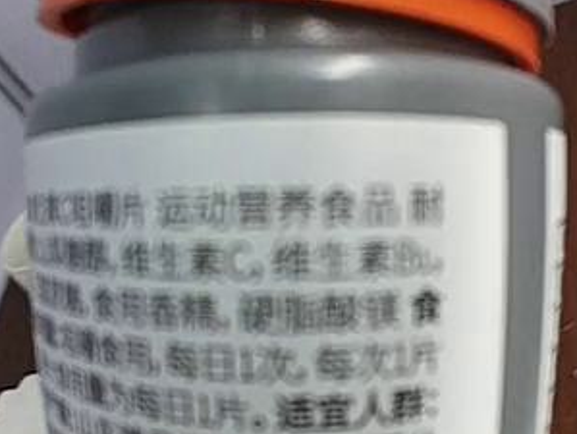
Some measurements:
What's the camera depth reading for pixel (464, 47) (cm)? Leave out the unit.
4.8
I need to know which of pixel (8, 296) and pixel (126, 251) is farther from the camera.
pixel (8, 296)
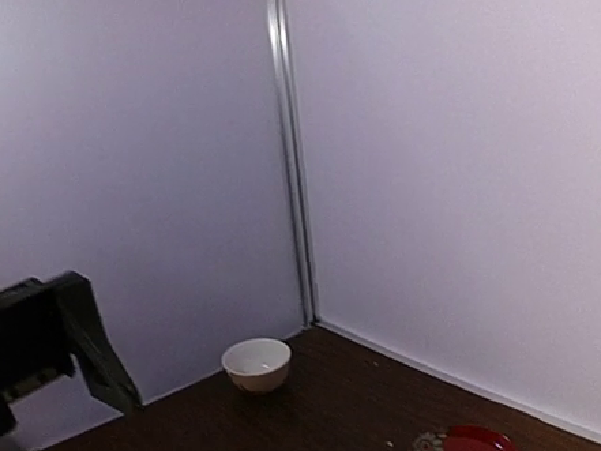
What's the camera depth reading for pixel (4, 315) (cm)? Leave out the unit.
19.5
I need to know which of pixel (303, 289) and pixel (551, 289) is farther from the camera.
pixel (303, 289)
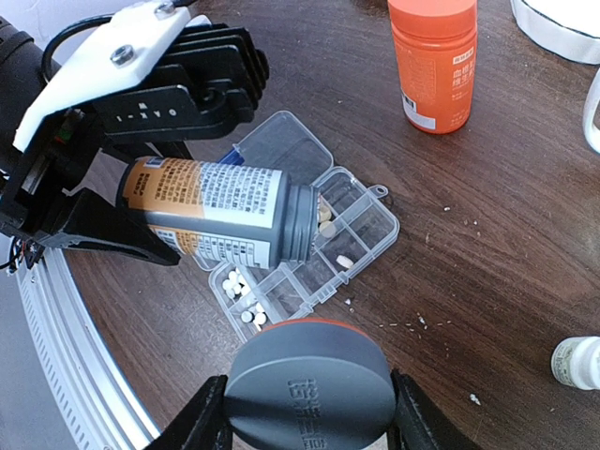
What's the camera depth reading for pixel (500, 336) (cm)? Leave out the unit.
16.0
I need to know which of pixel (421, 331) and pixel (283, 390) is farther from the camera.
pixel (421, 331)
